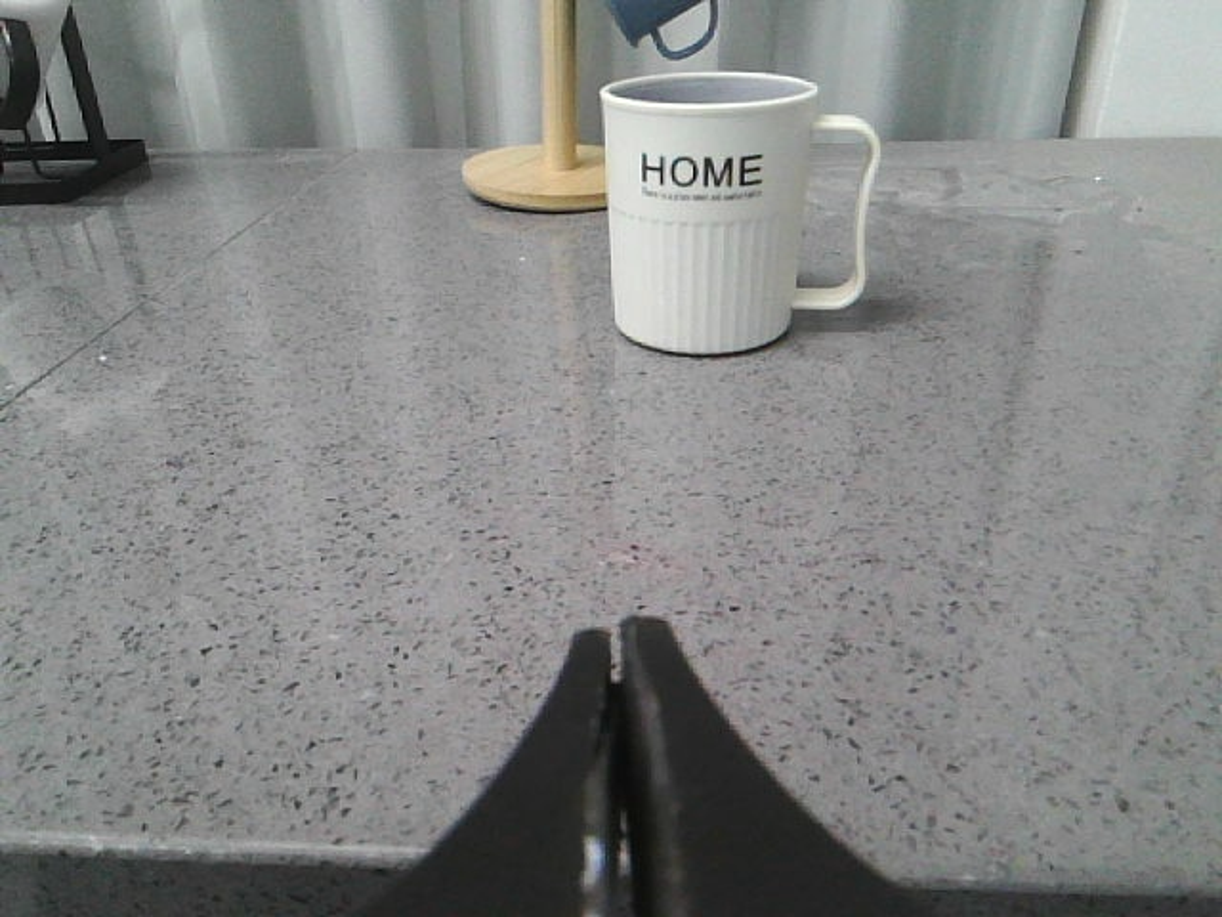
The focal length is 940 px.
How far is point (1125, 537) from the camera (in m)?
0.271
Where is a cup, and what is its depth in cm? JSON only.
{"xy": [707, 148], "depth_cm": 34.2}
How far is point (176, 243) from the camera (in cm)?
52.9
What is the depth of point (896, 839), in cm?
18.4
